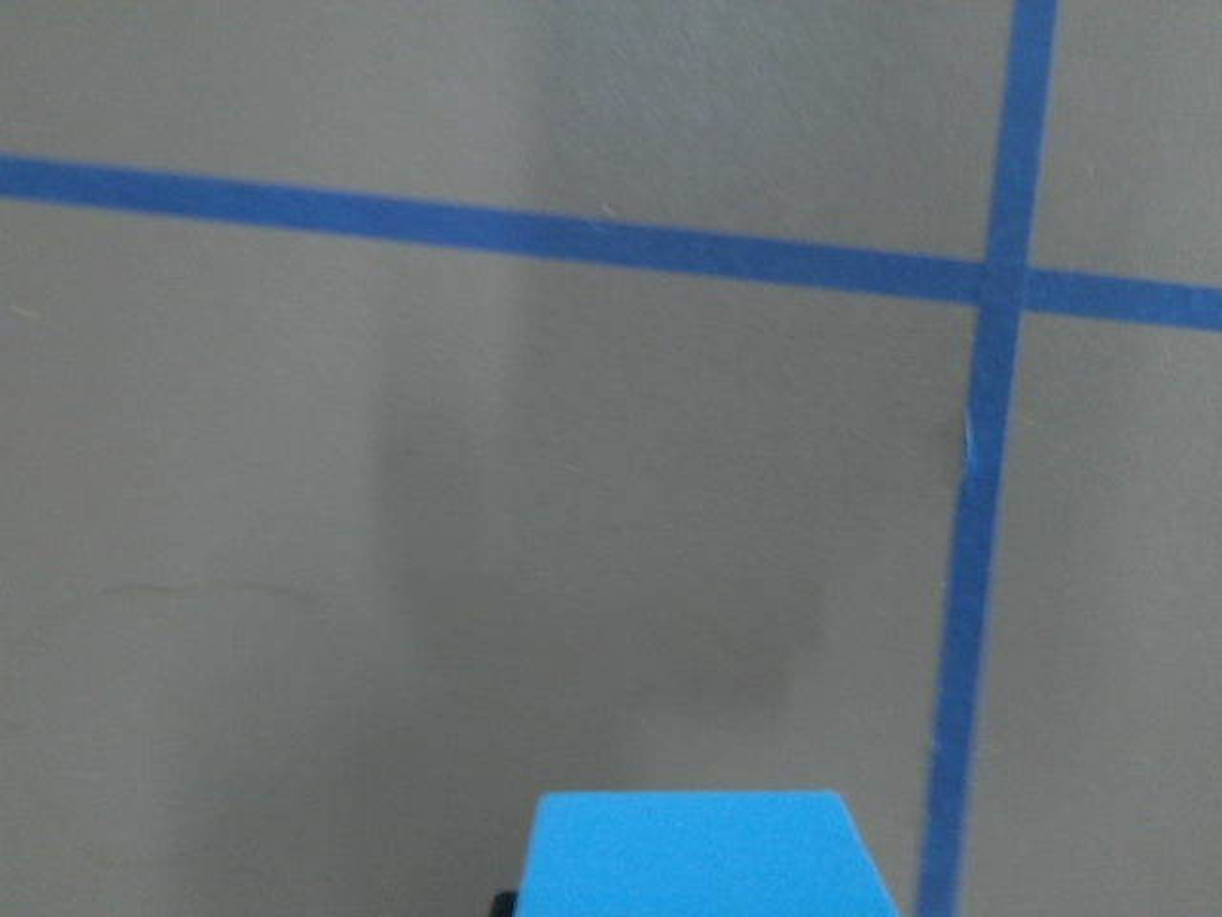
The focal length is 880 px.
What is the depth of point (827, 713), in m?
0.208
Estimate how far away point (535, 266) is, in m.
0.203
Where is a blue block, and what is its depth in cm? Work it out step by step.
Location: (613, 854)
Edge pixels: (529, 853), (865, 853)
Apparent size = 865 - 529 = 336 px
Physical size ~ 4.9 cm
Distance from the camera = focal length * physical size / apparent size = 880 * 4.9 / 336 = 12.8 cm
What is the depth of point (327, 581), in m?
0.208
